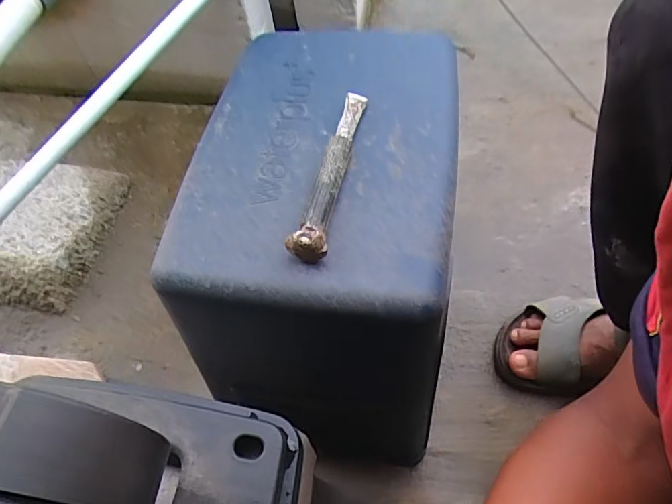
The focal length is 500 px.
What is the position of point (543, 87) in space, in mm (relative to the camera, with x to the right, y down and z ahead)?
(325, -258, 791)

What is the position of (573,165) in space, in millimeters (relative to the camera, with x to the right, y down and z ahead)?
(333, -121, 708)

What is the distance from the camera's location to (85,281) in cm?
65.7

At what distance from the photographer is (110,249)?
689mm

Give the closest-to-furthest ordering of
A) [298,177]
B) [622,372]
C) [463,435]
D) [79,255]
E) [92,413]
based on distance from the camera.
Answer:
[92,413] → [622,372] → [298,177] → [463,435] → [79,255]

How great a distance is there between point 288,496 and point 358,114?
26.0 centimetres

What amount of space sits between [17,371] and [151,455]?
0.431 meters

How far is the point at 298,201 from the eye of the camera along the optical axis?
34.1 centimetres

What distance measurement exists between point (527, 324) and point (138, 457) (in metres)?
0.447

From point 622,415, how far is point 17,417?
30.0 centimetres

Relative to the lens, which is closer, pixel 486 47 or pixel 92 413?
pixel 92 413

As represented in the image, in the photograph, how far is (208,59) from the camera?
2.592 feet

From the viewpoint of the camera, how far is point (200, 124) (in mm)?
821

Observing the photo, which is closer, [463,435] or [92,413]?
[92,413]

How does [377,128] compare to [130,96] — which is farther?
[130,96]

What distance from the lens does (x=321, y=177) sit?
0.329 m

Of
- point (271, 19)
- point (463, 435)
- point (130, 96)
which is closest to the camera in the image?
point (463, 435)

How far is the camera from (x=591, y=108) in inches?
29.57

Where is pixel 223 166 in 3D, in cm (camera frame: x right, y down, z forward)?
(-8.1, -6.1, 36.2)

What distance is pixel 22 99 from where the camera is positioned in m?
0.877

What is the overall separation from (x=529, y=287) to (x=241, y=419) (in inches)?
17.06

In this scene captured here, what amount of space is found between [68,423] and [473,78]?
781 millimetres

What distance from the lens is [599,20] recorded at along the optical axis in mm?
854
